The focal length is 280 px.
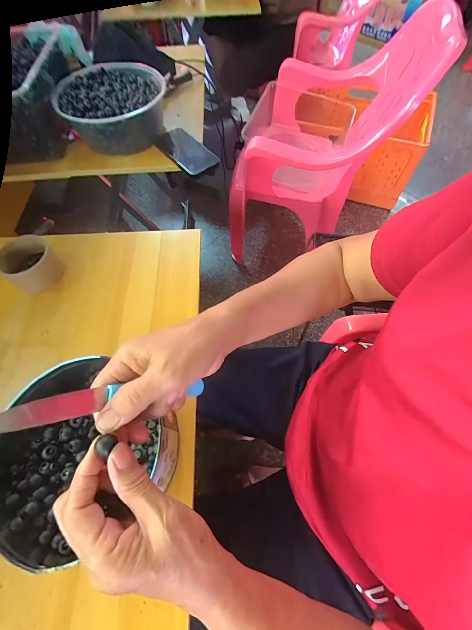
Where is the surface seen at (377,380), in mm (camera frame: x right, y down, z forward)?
(121, 56, 237)

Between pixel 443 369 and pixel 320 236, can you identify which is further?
pixel 320 236

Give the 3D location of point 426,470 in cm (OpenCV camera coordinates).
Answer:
(12.9, 10.5, 18.8)

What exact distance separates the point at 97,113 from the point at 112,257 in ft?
1.07

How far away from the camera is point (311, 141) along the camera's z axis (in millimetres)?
1007

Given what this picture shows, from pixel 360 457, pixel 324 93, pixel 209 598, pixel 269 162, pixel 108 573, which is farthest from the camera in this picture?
pixel 324 93

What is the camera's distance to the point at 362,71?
825 millimetres

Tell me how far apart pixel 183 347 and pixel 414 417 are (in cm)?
17.9

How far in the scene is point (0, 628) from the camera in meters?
0.28

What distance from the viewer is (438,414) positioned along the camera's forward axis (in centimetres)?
18.7

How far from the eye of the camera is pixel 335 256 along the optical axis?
1.100ft

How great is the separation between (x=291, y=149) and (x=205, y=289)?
0.57 meters

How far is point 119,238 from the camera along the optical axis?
0.51 metres

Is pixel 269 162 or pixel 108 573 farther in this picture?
pixel 269 162

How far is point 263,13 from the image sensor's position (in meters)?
1.16

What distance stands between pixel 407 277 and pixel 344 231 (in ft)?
3.46

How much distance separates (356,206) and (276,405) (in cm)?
107.0

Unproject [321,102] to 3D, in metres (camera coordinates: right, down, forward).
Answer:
(0.344, -0.852, 1.111)

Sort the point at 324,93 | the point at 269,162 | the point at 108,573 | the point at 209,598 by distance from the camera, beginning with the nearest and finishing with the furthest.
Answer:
the point at 108,573, the point at 209,598, the point at 269,162, the point at 324,93

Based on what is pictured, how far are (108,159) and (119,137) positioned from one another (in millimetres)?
56

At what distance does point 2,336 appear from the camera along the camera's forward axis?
0.43 metres

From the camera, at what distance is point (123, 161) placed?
2.062ft
